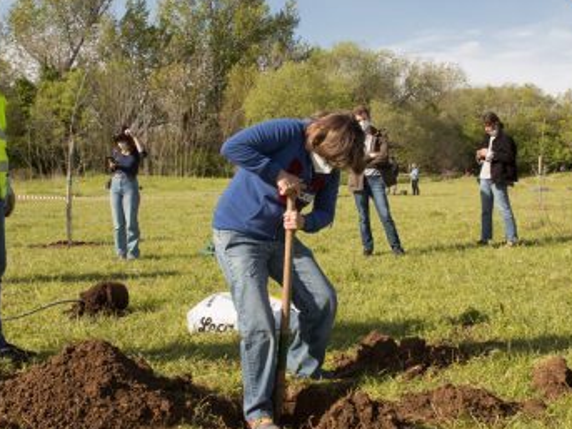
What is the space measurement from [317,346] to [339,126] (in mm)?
1616

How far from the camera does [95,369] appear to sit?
4386 mm

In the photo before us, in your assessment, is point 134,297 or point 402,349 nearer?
point 402,349

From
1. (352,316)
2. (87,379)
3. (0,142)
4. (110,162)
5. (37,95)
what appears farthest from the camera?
(37,95)

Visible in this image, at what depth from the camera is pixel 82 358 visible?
4.49m

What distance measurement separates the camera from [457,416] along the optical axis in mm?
4330

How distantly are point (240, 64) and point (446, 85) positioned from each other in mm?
20750

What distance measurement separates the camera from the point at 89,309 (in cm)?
709

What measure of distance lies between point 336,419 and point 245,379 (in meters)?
0.59

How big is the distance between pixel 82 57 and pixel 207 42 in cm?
978

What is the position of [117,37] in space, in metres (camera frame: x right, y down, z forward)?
(-12.52, -13.14, 56.31)

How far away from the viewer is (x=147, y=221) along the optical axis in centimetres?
1857

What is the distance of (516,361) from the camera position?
5475mm

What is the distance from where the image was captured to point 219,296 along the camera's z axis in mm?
6678

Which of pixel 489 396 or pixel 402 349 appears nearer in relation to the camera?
pixel 489 396

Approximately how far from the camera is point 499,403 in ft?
14.6

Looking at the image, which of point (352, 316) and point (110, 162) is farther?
point (110, 162)

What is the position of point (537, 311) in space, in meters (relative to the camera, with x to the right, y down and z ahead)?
(2.33, 0.89, 7.09)

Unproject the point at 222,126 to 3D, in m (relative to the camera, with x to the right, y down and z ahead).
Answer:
(-4.66, -6.50, 55.87)

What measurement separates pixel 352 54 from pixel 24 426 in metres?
60.5

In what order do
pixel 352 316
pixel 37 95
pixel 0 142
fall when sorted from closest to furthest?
pixel 0 142
pixel 352 316
pixel 37 95

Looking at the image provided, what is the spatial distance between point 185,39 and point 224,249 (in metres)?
56.5

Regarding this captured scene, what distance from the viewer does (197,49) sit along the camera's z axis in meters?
59.0
